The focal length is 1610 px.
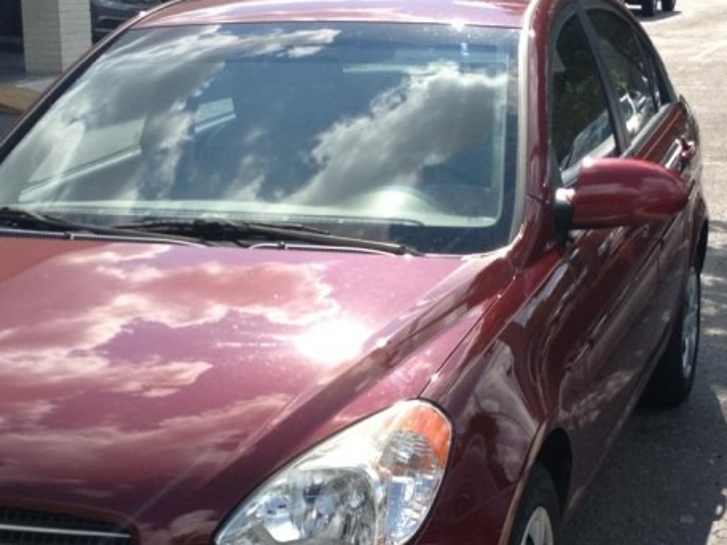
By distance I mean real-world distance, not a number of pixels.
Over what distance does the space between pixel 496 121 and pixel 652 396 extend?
85.3 inches

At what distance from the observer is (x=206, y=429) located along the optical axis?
3.16 metres

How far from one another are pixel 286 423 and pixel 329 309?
0.53 m

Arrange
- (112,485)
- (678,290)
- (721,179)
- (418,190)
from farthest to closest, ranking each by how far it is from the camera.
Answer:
(721,179)
(678,290)
(418,190)
(112,485)

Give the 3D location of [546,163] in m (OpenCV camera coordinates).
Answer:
(0.49, -0.29, 4.36)

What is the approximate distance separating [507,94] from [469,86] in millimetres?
118

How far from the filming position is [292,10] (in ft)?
16.5

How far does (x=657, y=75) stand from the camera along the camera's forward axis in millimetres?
6476

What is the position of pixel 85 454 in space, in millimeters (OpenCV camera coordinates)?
(-538, 353, 3089)

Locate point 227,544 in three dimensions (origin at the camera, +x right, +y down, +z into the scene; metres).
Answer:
(-0.26, 0.51, 3.00)

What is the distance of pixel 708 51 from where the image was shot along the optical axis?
2175 centimetres

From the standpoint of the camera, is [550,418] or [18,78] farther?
[18,78]

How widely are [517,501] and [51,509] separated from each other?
1.04m

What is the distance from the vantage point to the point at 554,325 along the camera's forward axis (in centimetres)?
405

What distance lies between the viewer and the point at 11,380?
3.37 meters

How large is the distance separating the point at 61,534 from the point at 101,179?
5.61ft

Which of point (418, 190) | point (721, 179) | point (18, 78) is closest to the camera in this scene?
point (418, 190)

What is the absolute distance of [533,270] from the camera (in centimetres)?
406

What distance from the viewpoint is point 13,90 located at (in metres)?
15.5

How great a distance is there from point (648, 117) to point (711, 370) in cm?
145

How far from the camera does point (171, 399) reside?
10.7 ft

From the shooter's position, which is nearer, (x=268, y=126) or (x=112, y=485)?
(x=112, y=485)
